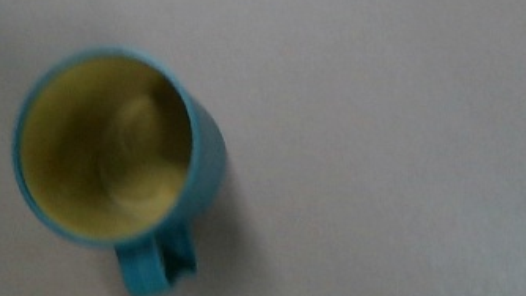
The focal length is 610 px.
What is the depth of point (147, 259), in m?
0.256
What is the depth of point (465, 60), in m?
0.331
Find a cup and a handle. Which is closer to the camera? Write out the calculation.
Cup: at (118, 153), depth ≈ 35.1 cm
Handle: at (153, 262), depth ≈ 25.6 cm
Compare the depths: 25.6 < 35.1
Answer: handle
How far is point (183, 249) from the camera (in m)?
0.317
